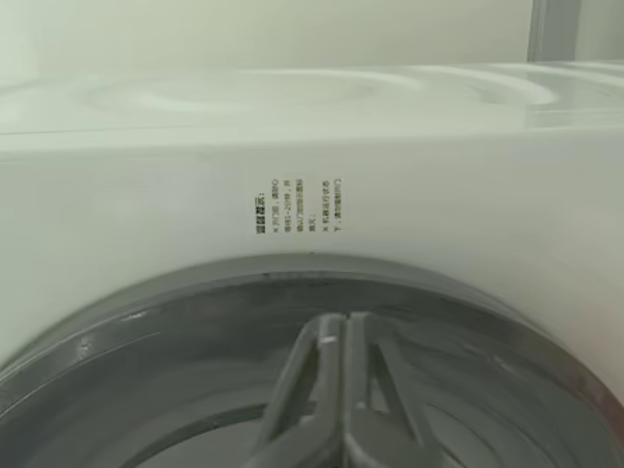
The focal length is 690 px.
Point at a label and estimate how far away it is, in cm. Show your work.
Pixel: (295, 206)
Opposite edges: (251, 207), (343, 203)
Size in pixels = √((343 − 251)² + (207 − 203)²) = 92 px
True size ≈ 5.2 cm
Depth = focal length × true size / size in pixels = 690 × 5.2 / 92 = 39.0 cm
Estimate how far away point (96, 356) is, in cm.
37.2
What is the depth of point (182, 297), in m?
0.370
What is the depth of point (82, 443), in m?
0.403
